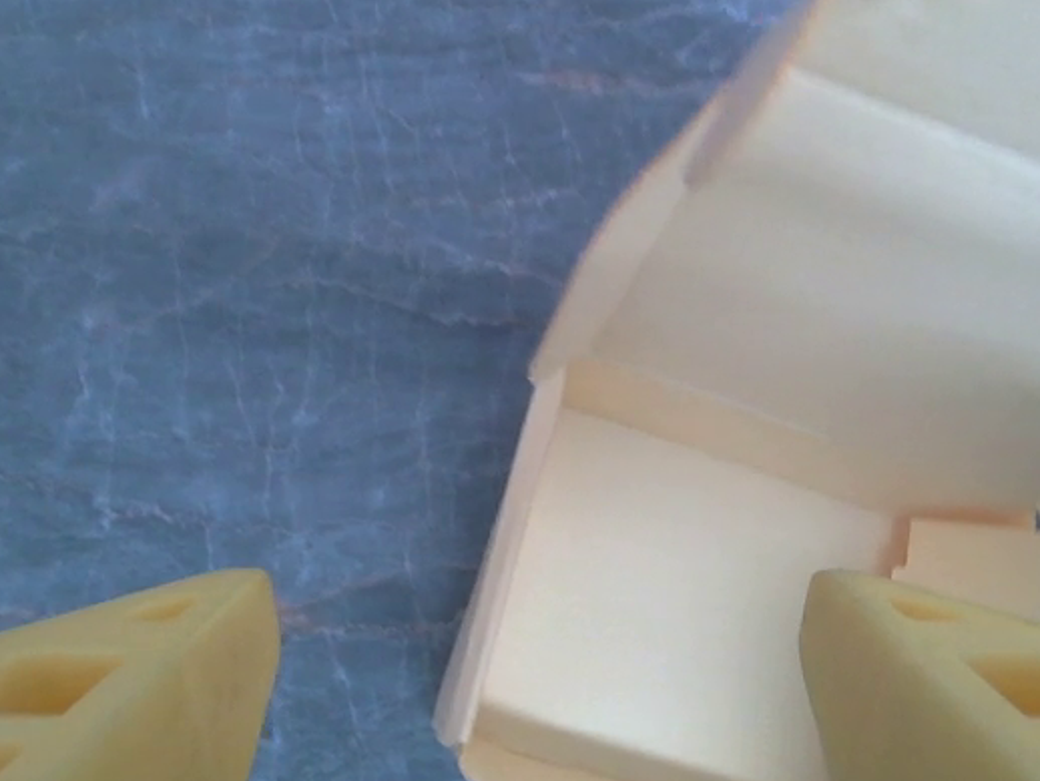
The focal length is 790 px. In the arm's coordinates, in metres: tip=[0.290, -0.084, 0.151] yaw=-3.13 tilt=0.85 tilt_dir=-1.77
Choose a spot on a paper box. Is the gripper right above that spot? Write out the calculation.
Paper box: at (880, 304)
Spot straight below the gripper: (428, 615)
Error right in the image: about 0.084 m
Error up in the image: about 0.062 m
Image right, in the arm's axes = (cos(yaw), sin(yaw)) = (cos(-3.13), sin(-3.13)) = (-1.000, -0.012)
Image up, in the arm's axes = (-sin(yaw), cos(yaw)) = (0.012, -1.000)
Move = error right * image right + error up * image up = 0.084 * (-1.000, -0.012) + 0.062 * (0.012, -1.000) = (-0.083, -0.063) m
Target = tip + move = (0.290, -0.084) + (-0.083, -0.063) = (0.207, -0.147) m
Length of the move = sqrt((-0.083)^2 + (-0.063)^2) = 0.104 m
Lined up (within 0.02 m)? 0.104 >= 0.02, so no
